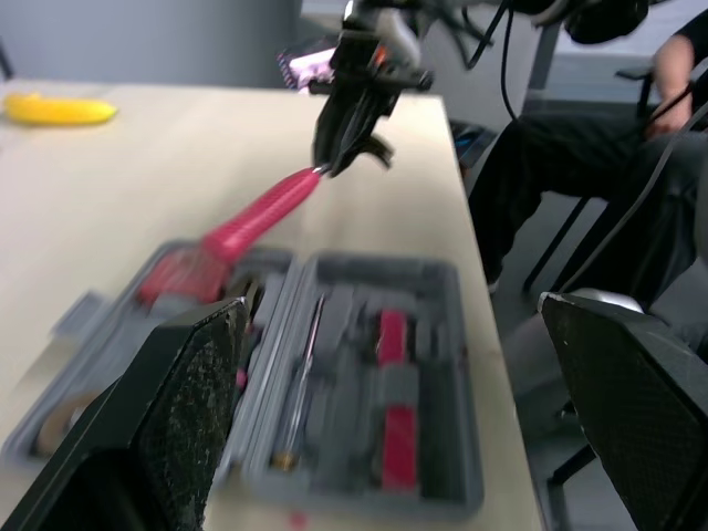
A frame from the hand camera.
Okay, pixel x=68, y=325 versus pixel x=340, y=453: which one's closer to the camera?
pixel x=340, y=453
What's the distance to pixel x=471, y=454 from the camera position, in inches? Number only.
8.7
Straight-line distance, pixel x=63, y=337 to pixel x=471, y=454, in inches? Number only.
10.3
